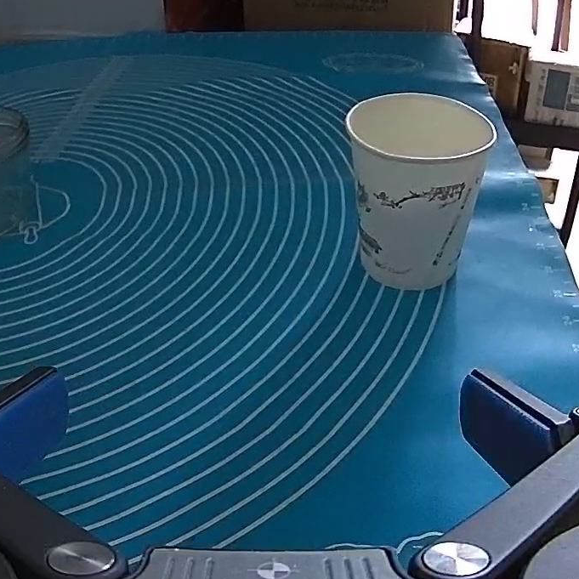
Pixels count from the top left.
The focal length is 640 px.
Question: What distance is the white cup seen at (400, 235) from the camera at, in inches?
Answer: 11.2 inches

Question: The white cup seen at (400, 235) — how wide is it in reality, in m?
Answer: 0.056 meters

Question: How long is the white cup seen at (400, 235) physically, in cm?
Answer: 9.5 centimeters

